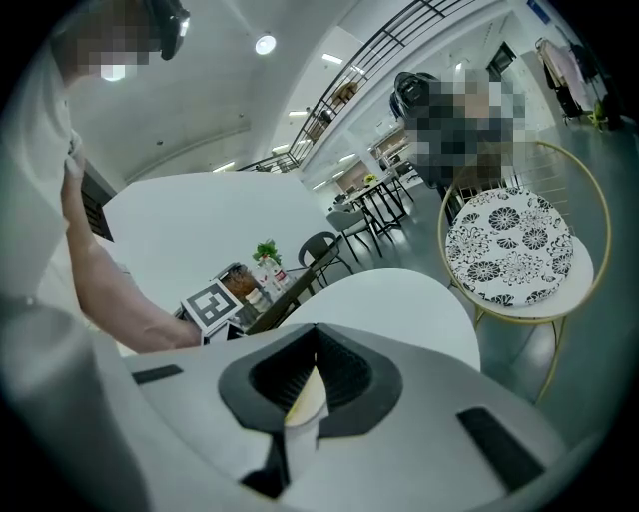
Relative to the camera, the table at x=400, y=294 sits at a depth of 0.27 meters.
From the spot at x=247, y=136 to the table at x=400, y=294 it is 8.03 meters.
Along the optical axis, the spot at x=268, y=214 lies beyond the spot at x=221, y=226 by 0.52 meters.
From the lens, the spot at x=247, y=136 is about 5.32 meters away.
